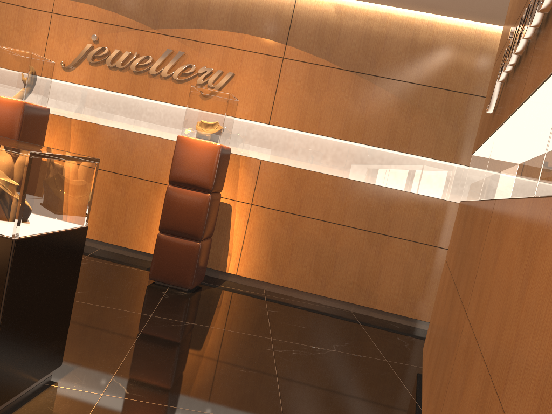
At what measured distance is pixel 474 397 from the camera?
1.48 m

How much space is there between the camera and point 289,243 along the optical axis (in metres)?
5.39

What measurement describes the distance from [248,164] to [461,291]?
334 cm

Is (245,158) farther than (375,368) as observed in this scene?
Yes

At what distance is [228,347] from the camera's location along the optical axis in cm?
357

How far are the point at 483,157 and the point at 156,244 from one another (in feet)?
10.2

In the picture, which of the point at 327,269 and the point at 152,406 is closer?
the point at 152,406

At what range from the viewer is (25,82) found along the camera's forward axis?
4850 millimetres

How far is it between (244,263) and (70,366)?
282cm

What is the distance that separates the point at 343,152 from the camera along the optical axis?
5272 millimetres

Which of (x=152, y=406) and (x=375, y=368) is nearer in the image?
(x=152, y=406)

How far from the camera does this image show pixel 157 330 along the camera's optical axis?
11.8ft

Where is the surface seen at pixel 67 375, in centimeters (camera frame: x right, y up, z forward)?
(-116, -94, 266)

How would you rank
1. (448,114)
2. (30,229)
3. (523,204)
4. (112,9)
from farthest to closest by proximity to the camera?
1. (112,9)
2. (448,114)
3. (30,229)
4. (523,204)

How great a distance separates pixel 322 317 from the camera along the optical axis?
490cm

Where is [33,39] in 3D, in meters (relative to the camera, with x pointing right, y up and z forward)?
(-2.86, 1.97, 5.63)

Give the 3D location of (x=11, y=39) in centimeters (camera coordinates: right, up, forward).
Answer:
(-312, 198, 563)

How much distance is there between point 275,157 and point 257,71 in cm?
98

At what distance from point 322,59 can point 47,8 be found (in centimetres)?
327

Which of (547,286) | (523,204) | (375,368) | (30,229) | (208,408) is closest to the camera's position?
(547,286)

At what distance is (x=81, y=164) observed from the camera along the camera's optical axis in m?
2.39

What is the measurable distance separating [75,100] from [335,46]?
307 centimetres

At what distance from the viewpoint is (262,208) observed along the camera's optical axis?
540 centimetres
